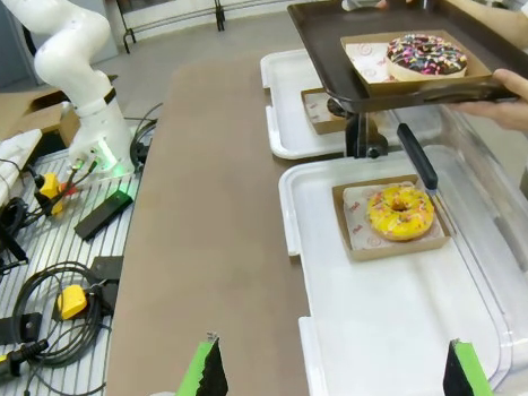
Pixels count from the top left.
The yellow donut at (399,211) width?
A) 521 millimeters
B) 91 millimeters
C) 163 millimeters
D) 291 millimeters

B)

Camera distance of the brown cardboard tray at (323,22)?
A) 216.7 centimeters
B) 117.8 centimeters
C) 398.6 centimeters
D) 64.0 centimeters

D)

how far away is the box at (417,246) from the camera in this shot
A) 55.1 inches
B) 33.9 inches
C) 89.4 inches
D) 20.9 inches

D)

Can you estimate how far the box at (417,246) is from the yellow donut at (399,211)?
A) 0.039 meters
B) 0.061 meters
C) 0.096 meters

B)

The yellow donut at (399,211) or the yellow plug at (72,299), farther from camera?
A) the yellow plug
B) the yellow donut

A)

